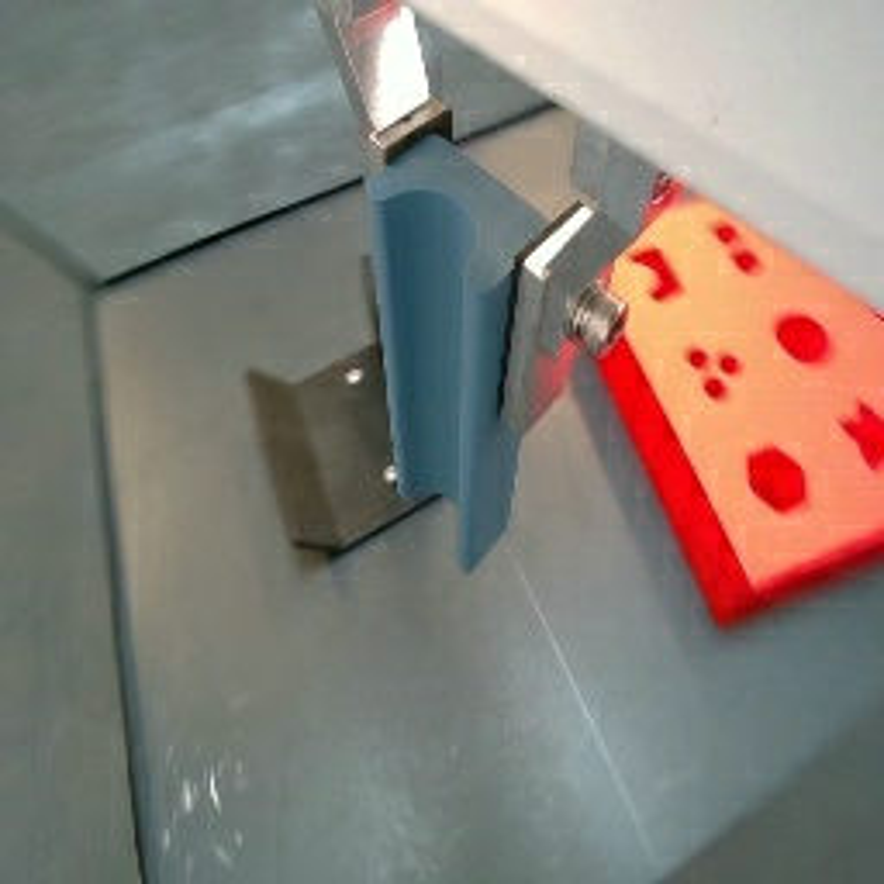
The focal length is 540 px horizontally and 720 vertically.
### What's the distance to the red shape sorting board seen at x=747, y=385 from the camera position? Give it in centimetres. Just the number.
35.0

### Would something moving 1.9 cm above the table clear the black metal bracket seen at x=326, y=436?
no

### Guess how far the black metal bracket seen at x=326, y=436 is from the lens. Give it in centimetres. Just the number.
40.2

